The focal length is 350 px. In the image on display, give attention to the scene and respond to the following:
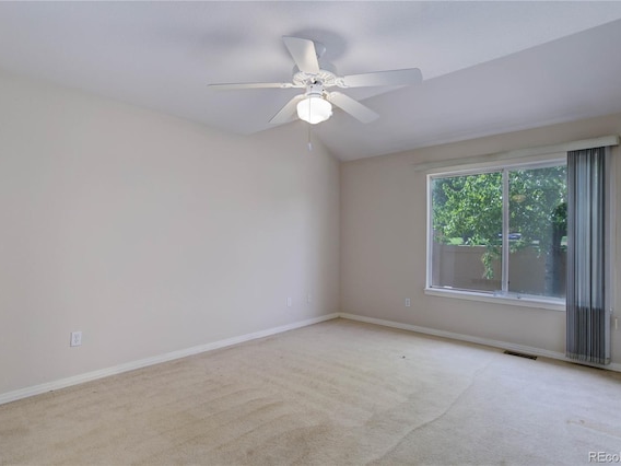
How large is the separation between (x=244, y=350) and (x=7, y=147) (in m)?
2.76

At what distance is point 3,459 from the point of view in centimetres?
194

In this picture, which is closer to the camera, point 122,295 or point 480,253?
point 122,295

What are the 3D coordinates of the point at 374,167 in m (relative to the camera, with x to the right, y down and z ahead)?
(0.95, -0.97, 5.26)

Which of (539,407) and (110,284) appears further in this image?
(110,284)

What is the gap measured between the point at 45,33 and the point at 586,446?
13.7 ft

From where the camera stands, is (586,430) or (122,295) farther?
(122,295)

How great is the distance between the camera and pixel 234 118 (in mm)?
3701

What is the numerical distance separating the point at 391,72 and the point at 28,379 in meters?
3.42

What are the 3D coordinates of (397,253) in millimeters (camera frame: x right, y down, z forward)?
(1226, 285, 4996)

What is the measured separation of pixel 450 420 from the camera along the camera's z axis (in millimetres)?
2405

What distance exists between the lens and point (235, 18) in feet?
6.72

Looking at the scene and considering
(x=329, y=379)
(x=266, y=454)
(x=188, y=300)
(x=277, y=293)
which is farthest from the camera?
(x=277, y=293)

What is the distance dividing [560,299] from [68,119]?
5.01 metres

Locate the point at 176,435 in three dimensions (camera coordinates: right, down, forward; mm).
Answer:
(-832, 1260, 2195)

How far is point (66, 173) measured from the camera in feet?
9.62

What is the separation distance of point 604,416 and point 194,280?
11.9 feet

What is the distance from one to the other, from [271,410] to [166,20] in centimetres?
262

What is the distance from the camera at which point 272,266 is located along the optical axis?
15.1 feet

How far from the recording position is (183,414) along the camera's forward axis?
2.46 m

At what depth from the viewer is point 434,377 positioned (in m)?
3.14

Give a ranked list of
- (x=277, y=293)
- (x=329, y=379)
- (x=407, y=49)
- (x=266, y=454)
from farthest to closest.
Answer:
(x=277, y=293) → (x=329, y=379) → (x=407, y=49) → (x=266, y=454)

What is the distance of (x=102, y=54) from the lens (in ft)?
8.08
